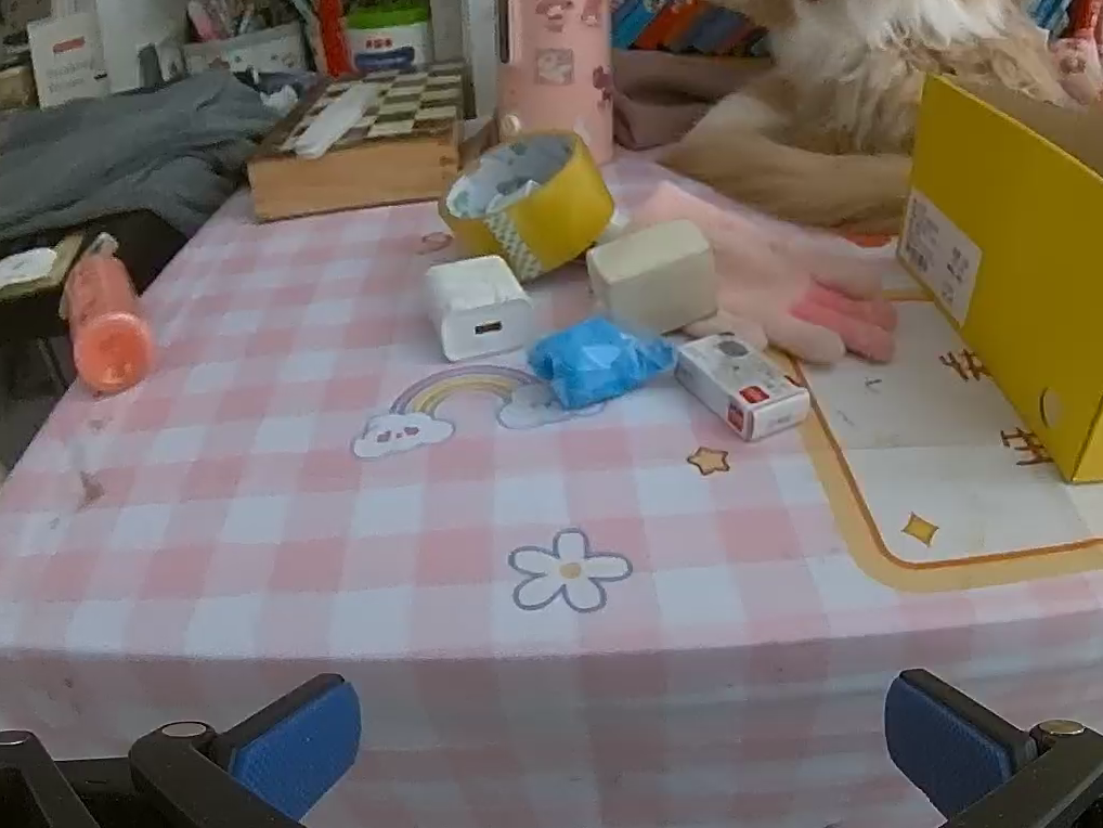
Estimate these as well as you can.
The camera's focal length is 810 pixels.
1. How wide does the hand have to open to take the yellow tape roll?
about 8.0 cm
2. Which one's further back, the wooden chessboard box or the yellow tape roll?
the wooden chessboard box
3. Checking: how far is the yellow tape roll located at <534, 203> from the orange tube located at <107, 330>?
about 21.9 cm
